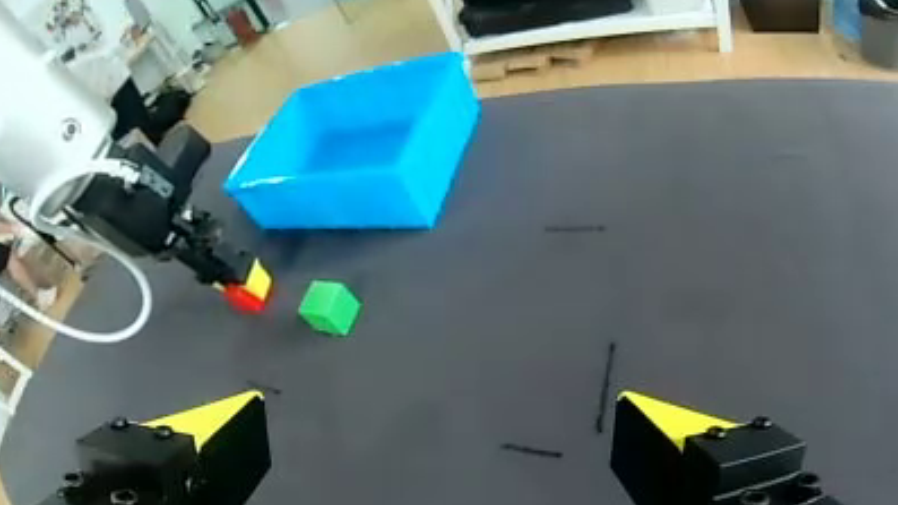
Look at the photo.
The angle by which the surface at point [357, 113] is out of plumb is 5 degrees.
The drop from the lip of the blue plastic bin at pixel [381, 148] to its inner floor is 7.0 centimetres.
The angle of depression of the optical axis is 45 degrees.
